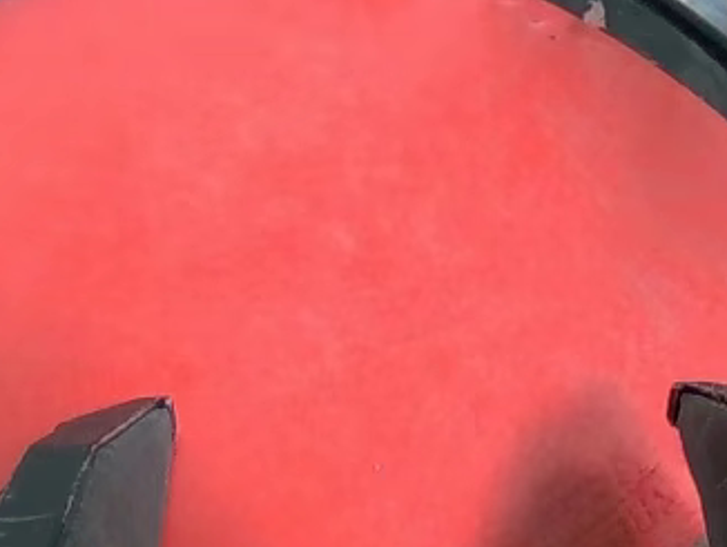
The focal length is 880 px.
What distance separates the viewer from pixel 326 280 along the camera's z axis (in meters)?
0.125

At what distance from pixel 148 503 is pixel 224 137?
0.224 ft

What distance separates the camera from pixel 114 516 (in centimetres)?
7.5

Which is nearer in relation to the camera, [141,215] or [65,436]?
[65,436]

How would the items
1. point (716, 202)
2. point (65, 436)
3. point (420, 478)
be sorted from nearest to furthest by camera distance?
1. point (65, 436)
2. point (420, 478)
3. point (716, 202)

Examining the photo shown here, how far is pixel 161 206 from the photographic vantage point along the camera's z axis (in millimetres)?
126

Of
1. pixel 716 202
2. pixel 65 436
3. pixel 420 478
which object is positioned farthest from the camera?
pixel 716 202

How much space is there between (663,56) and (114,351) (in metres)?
0.121

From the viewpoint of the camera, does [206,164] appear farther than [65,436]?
Yes

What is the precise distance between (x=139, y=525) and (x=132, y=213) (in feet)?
0.181

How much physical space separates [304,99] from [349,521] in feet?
0.234

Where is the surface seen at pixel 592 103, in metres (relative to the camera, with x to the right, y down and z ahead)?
(0.041, -0.031, 0.162)

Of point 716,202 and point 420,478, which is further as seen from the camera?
point 716,202

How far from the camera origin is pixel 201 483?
104mm

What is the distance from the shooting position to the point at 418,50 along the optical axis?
16.0 centimetres

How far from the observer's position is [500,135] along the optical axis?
0.498ft

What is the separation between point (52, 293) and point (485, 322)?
0.060 meters

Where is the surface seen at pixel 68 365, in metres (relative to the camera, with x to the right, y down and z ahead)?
(-0.037, 0.011, 0.107)

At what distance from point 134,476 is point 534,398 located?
0.061 meters

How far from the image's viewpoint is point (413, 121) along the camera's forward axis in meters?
0.148

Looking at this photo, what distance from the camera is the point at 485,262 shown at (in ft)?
0.439

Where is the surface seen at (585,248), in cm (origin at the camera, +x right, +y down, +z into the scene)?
(3.5, -0.4, 14.1)

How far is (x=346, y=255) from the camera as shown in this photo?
129 millimetres
